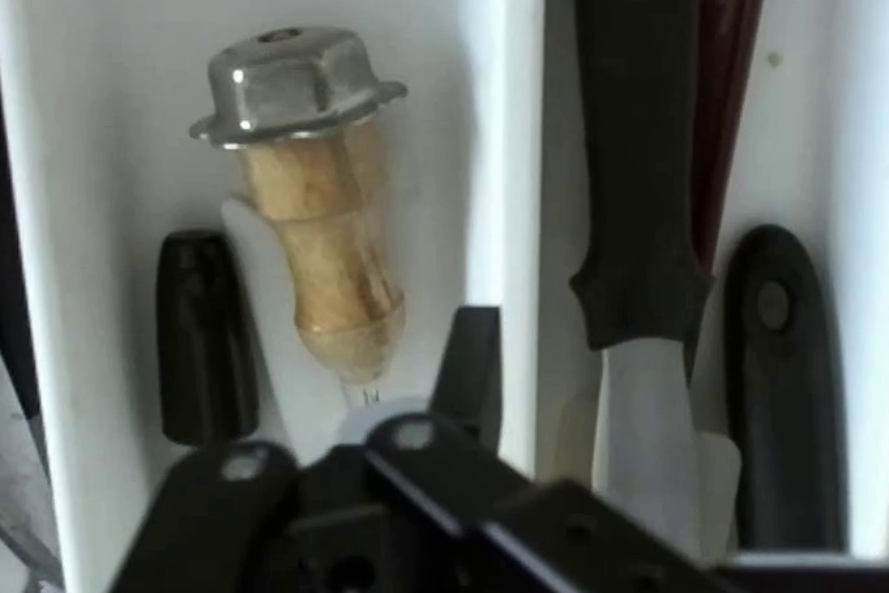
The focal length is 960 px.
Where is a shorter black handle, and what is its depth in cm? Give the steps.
Pixel: (786, 405)
Edge pixels: (726, 392), (842, 387)
Span in pixels = √((842 − 726)² + (392 − 387)²) = 116 px
Real span ≈ 3.1 cm
Depth = focal length × real span ÷ span in pixels = 960 × 3.1 ÷ 116 = 25.7 cm
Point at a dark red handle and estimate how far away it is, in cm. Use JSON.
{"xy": [735, 11], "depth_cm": 23.0}
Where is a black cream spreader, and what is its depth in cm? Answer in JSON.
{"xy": [641, 156], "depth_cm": 22.5}
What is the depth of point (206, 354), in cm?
22.9
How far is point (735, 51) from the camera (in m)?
0.231
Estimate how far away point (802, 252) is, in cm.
25.5
